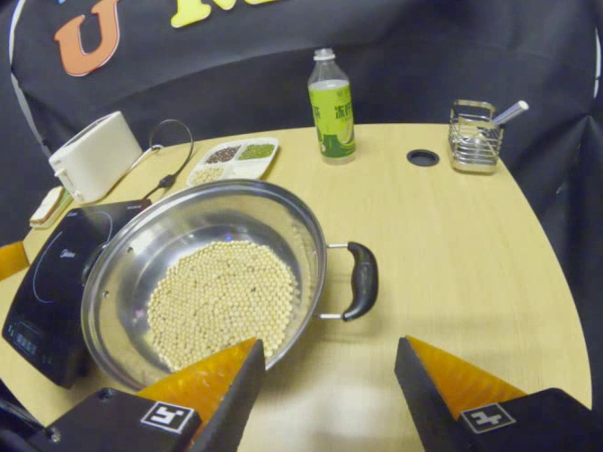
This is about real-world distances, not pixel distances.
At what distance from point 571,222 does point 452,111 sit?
0.65 meters

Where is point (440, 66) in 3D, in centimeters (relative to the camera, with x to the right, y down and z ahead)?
(31.4, -43.3, 51.8)

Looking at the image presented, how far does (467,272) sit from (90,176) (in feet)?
2.40

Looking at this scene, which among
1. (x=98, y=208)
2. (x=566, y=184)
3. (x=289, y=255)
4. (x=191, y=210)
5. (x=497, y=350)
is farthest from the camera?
(x=566, y=184)

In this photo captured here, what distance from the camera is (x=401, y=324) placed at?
0.801 ft

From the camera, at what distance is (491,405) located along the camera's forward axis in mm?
59

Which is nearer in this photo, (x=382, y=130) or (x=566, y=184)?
(x=382, y=130)

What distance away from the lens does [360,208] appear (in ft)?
1.24

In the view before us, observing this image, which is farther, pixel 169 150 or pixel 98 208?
pixel 169 150

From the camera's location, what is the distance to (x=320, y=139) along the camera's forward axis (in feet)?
1.47

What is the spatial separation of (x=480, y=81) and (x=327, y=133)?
459 mm

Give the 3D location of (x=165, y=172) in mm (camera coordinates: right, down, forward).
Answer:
(-307, -135, 585)

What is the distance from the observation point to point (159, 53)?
22.90 inches

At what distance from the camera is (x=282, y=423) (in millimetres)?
194

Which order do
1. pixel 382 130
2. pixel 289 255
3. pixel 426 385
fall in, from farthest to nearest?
1. pixel 382 130
2. pixel 289 255
3. pixel 426 385

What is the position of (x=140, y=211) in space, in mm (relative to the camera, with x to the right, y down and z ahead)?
(-251, -27, 397)

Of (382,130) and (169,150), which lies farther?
(169,150)

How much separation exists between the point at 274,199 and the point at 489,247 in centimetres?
25.7

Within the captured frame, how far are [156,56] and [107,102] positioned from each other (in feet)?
0.83

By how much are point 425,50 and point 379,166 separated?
0.39m

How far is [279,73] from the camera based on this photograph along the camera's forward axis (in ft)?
2.00

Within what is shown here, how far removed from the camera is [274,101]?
2.200 feet

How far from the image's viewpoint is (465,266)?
0.897 ft
